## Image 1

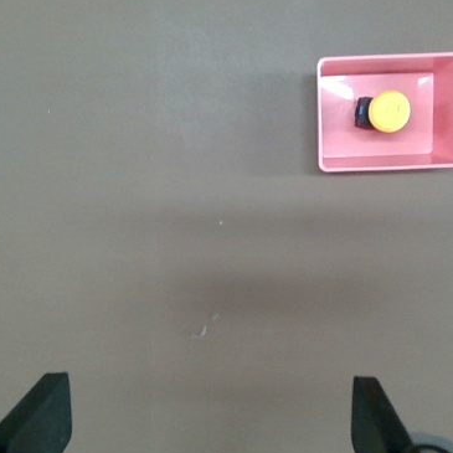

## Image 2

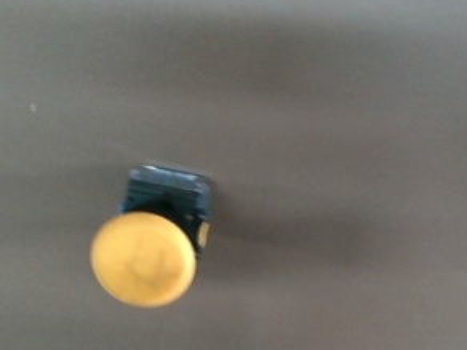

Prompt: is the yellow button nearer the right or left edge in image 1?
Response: Right

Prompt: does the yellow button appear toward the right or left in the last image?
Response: Left

